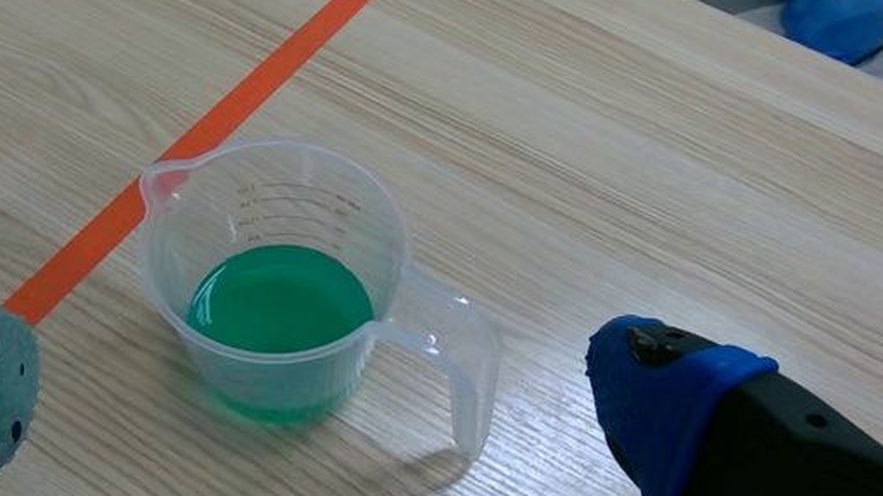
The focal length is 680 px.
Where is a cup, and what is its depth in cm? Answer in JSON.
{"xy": [254, 194], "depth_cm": 27.0}
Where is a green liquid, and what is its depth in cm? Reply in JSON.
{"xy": [279, 298], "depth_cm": 30.0}
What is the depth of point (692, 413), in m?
0.088
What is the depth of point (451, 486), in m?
0.287
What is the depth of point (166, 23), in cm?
40.6
